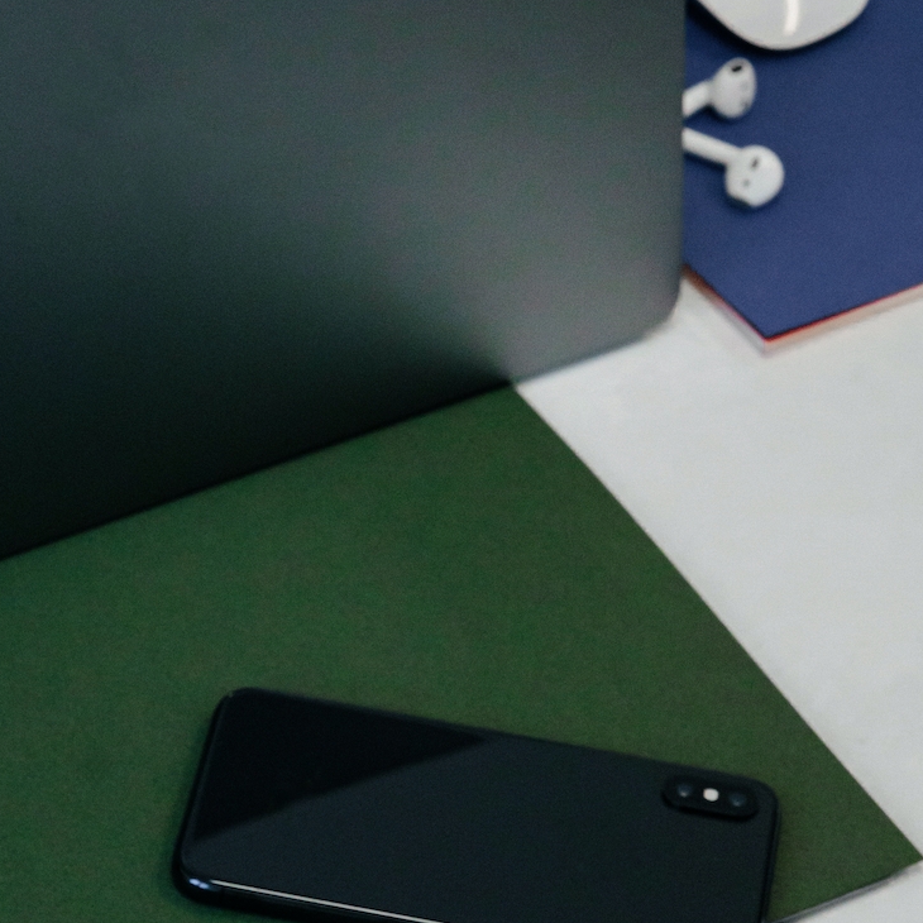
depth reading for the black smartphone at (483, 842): 85.1 centimetres.
